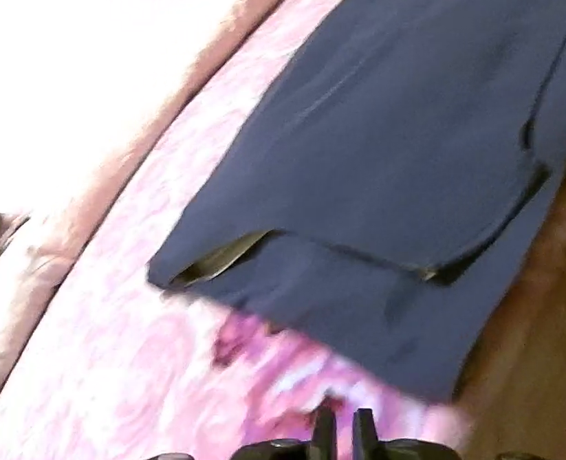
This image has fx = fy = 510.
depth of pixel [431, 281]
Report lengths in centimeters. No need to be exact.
roughly 22 cm
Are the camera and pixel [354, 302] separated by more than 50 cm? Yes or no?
no
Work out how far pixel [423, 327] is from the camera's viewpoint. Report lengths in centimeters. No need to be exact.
roughly 21 cm
